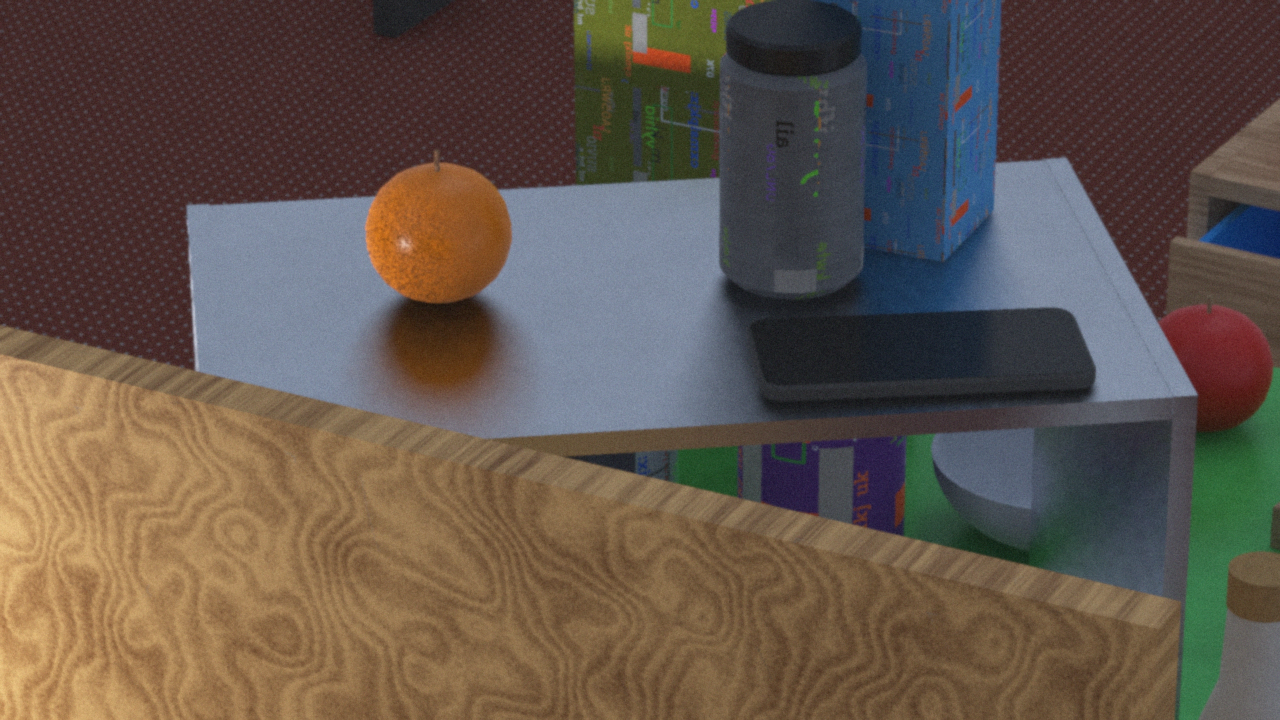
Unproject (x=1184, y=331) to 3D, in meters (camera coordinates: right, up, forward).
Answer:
(0.300, 0.016, 2.346)

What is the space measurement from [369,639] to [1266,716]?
0.447 meters

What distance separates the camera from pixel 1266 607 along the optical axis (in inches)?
68.50

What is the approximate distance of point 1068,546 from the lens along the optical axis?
2102 millimetres

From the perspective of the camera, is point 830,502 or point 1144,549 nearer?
point 1144,549

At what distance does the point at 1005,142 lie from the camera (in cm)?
504.0

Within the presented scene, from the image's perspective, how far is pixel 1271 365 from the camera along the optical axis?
235.9 cm

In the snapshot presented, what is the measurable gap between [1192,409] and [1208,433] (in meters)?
0.512

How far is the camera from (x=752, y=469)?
7.256ft

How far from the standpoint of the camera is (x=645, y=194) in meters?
2.068

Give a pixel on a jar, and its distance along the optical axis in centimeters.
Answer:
[792,149], 191.9 centimeters

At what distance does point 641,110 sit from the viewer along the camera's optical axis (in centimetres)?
231.3

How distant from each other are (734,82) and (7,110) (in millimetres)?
3328

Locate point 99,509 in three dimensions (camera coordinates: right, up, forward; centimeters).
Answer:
(-19.4, -5.4, 152.6)

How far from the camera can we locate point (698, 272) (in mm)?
1985

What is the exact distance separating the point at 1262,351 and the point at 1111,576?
1.237 feet

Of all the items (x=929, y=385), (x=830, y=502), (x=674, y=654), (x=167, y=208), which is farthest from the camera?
(x=167, y=208)

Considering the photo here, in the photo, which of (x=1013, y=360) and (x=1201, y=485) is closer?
(x=1013, y=360)
